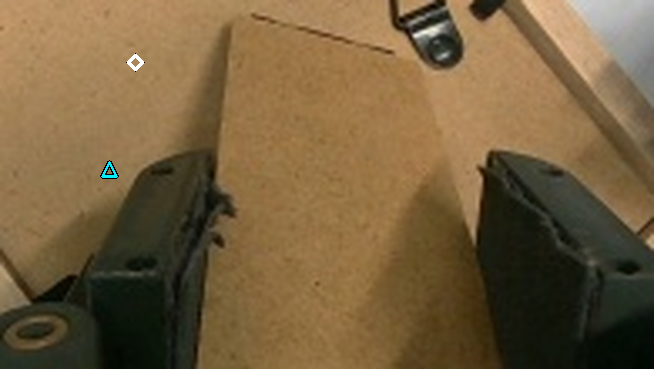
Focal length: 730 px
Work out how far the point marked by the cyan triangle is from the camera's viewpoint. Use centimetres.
about 10.5 centimetres
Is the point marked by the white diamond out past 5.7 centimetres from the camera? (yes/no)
yes
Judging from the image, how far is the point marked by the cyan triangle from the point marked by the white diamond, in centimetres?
about 1.8 centimetres
